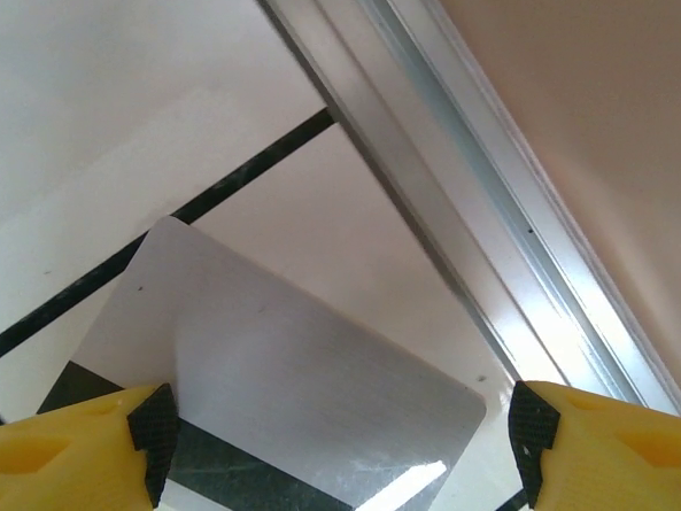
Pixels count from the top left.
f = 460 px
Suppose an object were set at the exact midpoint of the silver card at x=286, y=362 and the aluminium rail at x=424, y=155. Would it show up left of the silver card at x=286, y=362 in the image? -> no
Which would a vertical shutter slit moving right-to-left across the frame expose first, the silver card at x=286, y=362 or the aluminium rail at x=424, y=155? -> the aluminium rail
